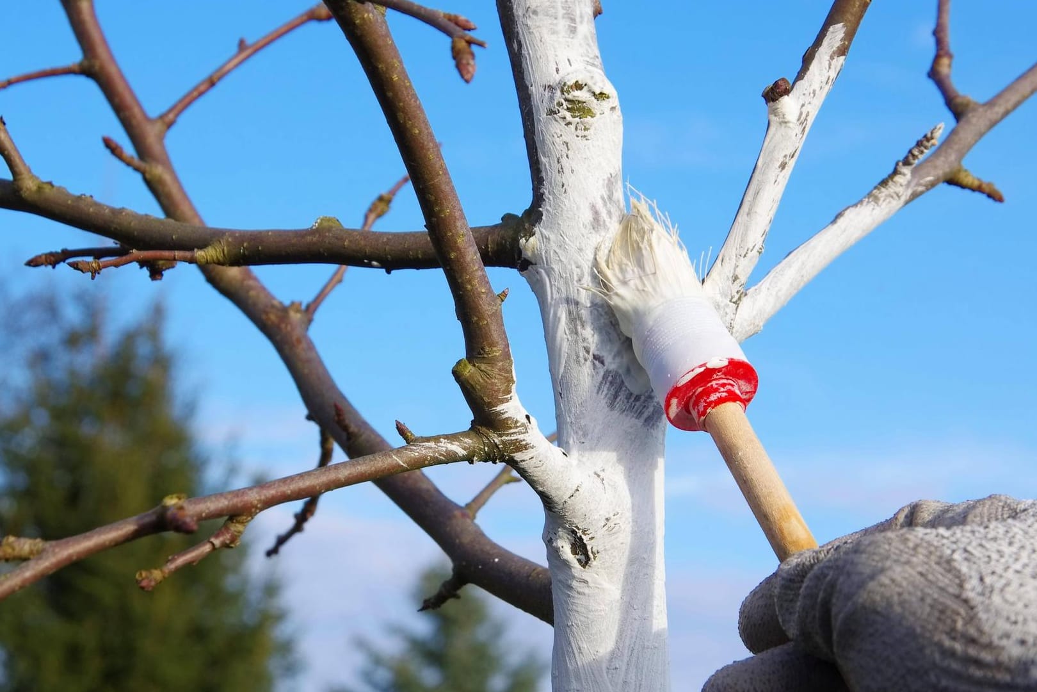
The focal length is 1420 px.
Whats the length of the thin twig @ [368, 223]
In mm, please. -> My estimate is 112mm.
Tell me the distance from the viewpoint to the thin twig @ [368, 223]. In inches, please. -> 36.3in.
